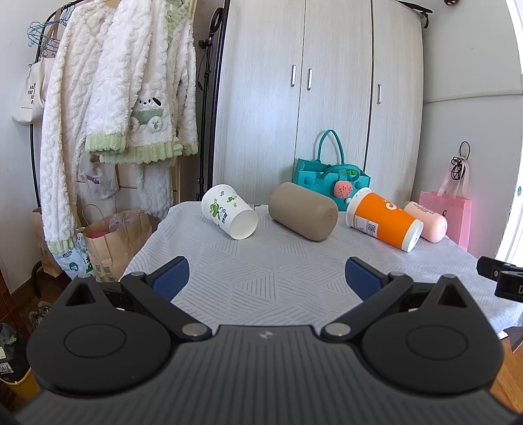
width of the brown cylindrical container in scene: 0.073 meters
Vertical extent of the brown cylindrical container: 0.071 meters
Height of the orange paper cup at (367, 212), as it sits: 0.072 meters
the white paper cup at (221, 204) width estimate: 0.054 meters
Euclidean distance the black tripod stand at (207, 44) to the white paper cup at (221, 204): 1.113 meters
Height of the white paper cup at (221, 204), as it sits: 0.064 meters
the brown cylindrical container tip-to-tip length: 0.121 meters
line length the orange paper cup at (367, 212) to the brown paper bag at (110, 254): 0.894 meters
